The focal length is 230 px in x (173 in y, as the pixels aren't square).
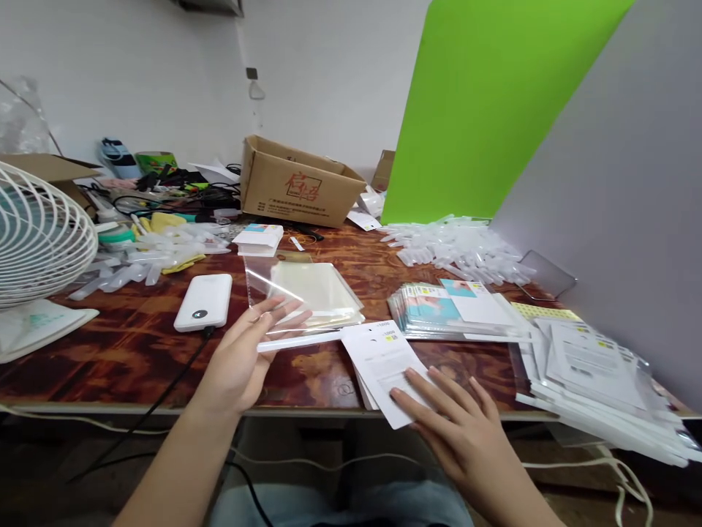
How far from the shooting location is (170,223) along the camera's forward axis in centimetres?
53.9

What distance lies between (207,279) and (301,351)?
24.7cm

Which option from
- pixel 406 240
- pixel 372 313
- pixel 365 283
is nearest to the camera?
pixel 372 313

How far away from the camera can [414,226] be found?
745 mm

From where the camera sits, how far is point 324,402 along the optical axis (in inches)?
10.73

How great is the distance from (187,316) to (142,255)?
259 mm

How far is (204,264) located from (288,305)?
34.3 centimetres

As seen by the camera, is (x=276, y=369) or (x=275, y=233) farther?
(x=275, y=233)

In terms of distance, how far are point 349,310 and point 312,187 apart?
448 millimetres

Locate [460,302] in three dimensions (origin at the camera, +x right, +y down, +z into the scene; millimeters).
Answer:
(192, 92, 418)

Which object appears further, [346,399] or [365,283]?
[365,283]

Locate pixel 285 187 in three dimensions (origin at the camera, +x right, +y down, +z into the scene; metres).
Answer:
(-0.168, -0.256, 0.578)

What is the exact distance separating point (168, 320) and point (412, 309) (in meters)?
0.404

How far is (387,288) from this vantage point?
0.496 metres

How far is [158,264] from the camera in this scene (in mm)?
450

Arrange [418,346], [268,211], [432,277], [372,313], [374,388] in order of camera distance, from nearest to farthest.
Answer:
1. [374,388]
2. [418,346]
3. [372,313]
4. [432,277]
5. [268,211]

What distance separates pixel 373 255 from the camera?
61.3 centimetres

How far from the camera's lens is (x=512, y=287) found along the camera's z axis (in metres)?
0.546

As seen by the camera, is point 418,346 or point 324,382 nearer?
point 324,382

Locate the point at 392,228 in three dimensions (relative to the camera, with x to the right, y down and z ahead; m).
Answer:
(0.132, -0.152, 0.763)

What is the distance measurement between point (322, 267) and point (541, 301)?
489 millimetres

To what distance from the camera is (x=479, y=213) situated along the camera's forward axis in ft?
2.449

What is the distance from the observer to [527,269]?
1.930 feet
